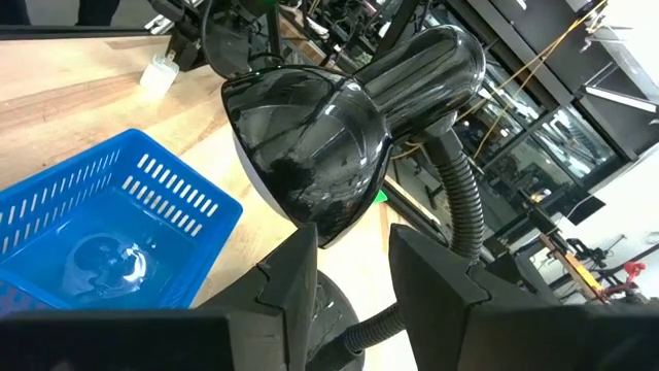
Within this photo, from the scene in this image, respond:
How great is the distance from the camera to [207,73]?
596 millimetres

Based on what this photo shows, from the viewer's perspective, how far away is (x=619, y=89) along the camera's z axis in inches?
139.92

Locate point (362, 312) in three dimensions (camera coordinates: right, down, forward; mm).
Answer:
(42, 160, 411)

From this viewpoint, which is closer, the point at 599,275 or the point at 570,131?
the point at 599,275

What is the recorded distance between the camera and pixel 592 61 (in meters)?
3.605

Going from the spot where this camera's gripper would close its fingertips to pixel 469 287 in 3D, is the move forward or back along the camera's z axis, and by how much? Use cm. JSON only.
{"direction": "back", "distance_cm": 4.3}

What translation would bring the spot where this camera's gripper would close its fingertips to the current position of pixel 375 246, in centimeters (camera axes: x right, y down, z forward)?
(6.8, 8.9, 45.6)

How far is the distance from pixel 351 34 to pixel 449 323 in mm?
1774

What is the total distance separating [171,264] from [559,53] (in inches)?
180.62

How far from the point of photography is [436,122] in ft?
0.711

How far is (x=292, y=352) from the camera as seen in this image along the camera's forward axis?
0.233 feet

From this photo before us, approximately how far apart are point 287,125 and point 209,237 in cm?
13.8

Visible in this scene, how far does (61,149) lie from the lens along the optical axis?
283 millimetres

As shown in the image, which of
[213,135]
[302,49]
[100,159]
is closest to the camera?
[100,159]

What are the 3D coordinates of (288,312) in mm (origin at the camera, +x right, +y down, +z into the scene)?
(-8, 25, 65)

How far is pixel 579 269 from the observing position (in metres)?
2.993

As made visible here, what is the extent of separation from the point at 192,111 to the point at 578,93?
4507 mm

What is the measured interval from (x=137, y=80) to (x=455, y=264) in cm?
47.2

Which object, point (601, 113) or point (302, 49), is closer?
point (302, 49)

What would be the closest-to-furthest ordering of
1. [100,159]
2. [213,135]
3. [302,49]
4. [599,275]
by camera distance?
1. [100,159]
2. [213,135]
3. [302,49]
4. [599,275]

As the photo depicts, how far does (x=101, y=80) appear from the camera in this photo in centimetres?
38.1

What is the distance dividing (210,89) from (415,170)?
14.645ft

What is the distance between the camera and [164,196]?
288 mm

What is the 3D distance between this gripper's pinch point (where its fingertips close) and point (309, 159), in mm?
93

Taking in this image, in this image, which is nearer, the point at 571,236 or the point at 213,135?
the point at 213,135

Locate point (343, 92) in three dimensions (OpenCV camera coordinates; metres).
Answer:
(0.009, -0.054, 0.202)

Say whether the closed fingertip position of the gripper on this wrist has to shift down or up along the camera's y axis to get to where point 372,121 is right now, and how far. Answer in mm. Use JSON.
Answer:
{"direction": "up", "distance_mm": 56}
